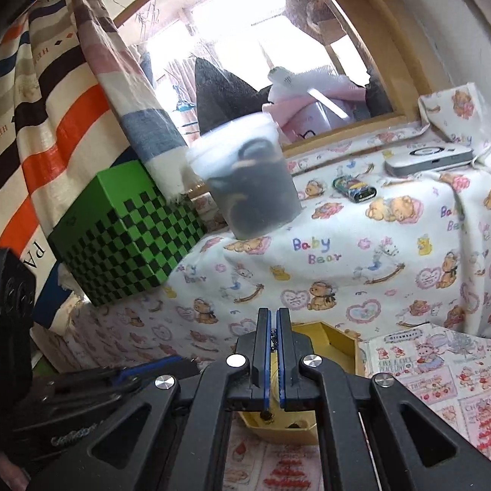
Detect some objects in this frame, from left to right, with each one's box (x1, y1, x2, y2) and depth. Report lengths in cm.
- green checkered box: [48, 161, 205, 306], 19.5 cm
- translucent plastic container: [187, 113, 301, 240], 18.5 cm
- yellow octagonal box: [239, 322, 364, 445], 17.3 cm
- translucent plastic container: [282, 99, 355, 142], 31.5 cm
- colorful lighter: [333, 175, 377, 203], 18.7 cm
- white plastic device: [385, 143, 474, 177], 16.3 cm

